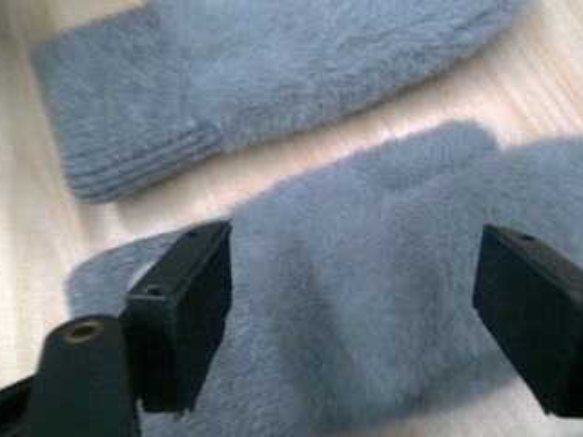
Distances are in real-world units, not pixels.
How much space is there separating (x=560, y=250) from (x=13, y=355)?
0.672 ft

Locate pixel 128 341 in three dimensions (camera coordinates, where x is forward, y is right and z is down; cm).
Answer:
(6.5, -2.6, 2.0)

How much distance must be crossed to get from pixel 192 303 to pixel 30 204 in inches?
5.92

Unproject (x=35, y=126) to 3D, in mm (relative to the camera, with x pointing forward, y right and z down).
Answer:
(197, -123, -44)

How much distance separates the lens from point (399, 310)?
4.79 inches

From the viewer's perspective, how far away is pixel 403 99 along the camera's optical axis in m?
0.184

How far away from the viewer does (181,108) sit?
158 mm

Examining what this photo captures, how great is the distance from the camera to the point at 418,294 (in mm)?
122

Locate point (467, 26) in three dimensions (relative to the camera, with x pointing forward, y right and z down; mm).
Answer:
(163, 75, -82)

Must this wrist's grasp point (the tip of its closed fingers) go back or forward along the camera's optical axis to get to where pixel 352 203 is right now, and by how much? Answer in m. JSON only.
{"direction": "forward", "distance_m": 0.024}

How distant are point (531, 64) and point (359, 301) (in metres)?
0.150

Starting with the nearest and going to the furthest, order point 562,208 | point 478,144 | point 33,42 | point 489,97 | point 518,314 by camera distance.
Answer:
point 518,314 < point 562,208 < point 478,144 < point 489,97 < point 33,42

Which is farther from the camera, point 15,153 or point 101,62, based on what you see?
point 15,153

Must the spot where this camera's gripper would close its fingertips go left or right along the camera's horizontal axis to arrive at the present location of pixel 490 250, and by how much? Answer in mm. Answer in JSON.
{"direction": "right", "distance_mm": 30}

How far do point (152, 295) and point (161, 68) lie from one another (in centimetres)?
12.8

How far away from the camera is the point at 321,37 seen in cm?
16.4

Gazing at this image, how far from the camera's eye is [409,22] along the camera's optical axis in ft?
0.538

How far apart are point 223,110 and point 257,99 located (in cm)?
1.4

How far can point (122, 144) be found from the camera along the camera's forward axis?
0.502 ft

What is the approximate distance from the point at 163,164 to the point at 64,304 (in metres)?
0.071

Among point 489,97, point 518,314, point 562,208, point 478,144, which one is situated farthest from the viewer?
point 489,97

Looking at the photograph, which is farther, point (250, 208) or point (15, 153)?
point (15, 153)

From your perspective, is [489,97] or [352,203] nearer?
[352,203]

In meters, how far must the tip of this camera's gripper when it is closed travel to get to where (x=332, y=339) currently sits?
0.033

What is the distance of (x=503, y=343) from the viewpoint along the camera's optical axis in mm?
81

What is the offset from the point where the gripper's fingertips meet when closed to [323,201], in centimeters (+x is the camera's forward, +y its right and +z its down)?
(2.6, -0.4, -1.3)

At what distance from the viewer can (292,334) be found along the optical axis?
125 millimetres
